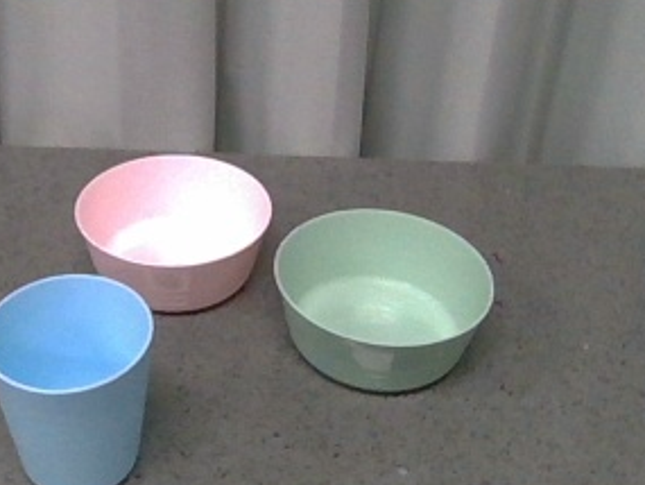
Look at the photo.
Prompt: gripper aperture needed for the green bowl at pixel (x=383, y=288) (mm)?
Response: approximately 115 millimetres

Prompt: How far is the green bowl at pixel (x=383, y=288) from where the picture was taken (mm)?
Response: approximately 549 millimetres

